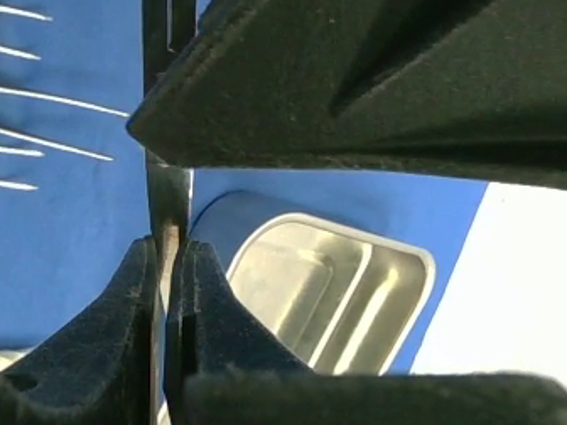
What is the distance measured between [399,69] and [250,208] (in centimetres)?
23.2

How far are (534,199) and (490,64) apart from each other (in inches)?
19.02

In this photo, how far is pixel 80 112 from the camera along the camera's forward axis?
0.266m

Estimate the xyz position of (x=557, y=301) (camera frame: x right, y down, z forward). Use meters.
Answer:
(0.233, 0.075, 0.606)

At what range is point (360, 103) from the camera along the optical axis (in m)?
0.100

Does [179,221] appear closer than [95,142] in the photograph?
Yes

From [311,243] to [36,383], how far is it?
0.332 metres

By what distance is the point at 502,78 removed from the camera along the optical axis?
93mm

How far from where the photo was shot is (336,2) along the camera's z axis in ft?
0.293

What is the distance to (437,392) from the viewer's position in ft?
0.116

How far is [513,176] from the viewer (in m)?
0.101

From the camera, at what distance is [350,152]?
4.24 inches

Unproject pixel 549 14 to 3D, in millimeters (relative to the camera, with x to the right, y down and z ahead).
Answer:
(32, -24, 84)

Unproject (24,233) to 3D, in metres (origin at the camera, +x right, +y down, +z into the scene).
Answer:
(-0.111, 0.009, 0.274)

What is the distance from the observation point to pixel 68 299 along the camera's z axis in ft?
0.998

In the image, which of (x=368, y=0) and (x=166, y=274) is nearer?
(x=368, y=0)

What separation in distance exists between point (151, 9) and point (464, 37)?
5.7 centimetres

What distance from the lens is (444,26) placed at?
3.51 inches

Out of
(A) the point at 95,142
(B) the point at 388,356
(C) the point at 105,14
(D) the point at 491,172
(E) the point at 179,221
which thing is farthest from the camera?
(B) the point at 388,356

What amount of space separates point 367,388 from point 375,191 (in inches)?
15.01

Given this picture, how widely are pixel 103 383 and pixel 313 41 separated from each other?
0.178 feet

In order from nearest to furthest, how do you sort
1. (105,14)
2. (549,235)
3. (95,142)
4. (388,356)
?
(105,14), (95,142), (388,356), (549,235)

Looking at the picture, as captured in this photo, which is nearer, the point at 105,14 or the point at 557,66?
the point at 557,66
